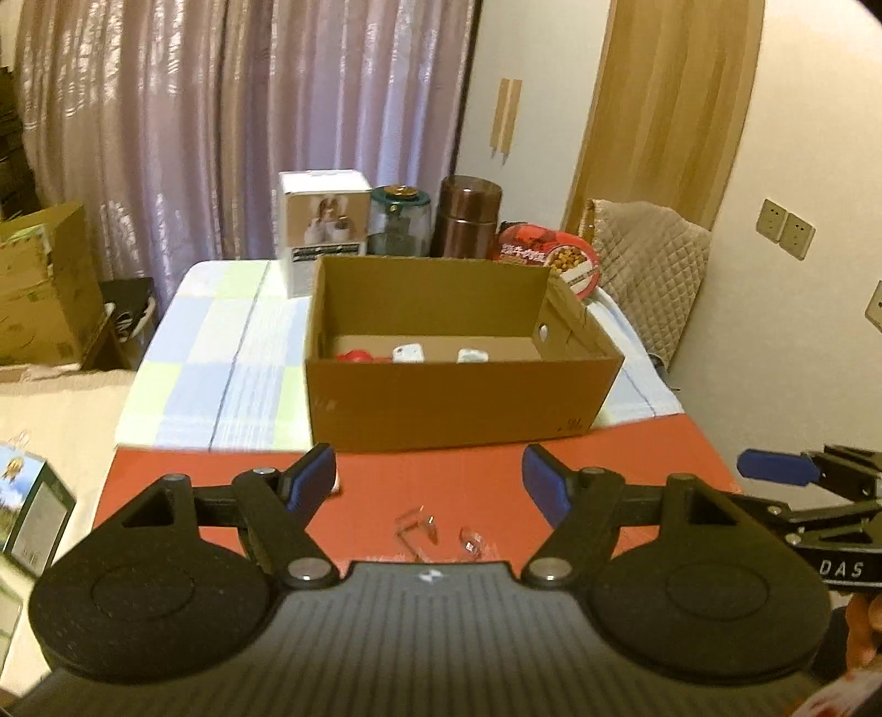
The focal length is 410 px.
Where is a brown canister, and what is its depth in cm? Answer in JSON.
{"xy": [468, 218], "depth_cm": 65.7}
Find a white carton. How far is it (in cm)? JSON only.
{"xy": [323, 226], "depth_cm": 58.8}
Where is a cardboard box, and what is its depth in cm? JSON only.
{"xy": [457, 398], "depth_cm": 40.0}
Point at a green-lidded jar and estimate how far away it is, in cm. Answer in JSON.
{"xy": [399, 220], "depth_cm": 63.5}
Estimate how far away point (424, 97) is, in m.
1.312
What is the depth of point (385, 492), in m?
0.397
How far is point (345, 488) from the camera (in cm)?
39.4
